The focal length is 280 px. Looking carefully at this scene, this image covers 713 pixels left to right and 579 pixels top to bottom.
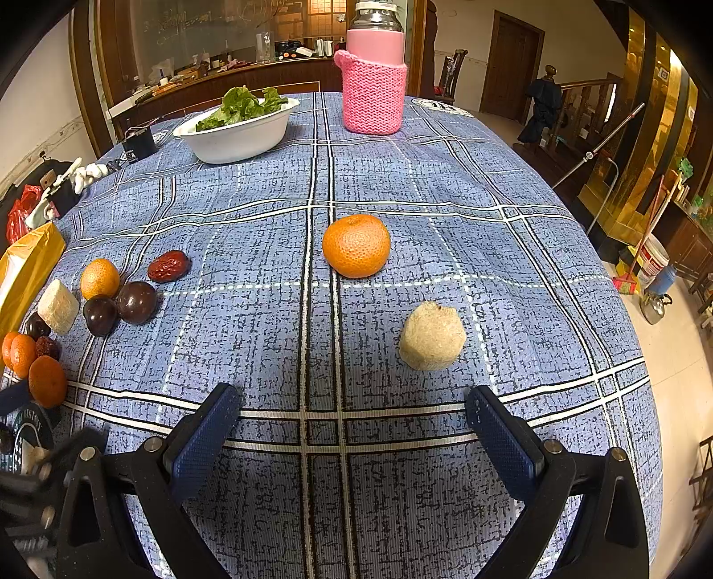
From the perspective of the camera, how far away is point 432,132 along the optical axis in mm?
291

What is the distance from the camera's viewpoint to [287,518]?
0.255ft

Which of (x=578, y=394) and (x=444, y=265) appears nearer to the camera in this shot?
(x=578, y=394)

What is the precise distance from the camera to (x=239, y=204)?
191 mm

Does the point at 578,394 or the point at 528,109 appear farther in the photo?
the point at 528,109

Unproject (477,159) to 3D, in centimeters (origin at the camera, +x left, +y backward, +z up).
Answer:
(-13.6, -24.4, 16.1)

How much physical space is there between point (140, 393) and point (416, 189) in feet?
0.767

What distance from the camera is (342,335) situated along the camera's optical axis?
0.412 feet

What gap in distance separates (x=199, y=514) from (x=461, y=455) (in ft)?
0.362

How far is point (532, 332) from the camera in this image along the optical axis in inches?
4.80

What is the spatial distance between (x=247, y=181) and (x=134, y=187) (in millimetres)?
132

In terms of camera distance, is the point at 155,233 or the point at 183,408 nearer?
the point at 183,408

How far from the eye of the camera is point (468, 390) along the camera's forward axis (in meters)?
0.108

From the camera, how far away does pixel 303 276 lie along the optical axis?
147mm

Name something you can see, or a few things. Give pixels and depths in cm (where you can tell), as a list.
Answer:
- wooden door (512,67)
- blue checked tablecloth (445,186): 20.6 cm
- broom (633,262)
- cluttered wooden sideboard (223,75)
- pink knitted sleeve (373,89): 23.4 cm

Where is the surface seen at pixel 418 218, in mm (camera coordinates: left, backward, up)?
(-45, -179, 62)

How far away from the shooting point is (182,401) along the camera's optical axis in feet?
0.335

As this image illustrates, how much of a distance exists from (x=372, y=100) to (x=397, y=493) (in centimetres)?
34.6
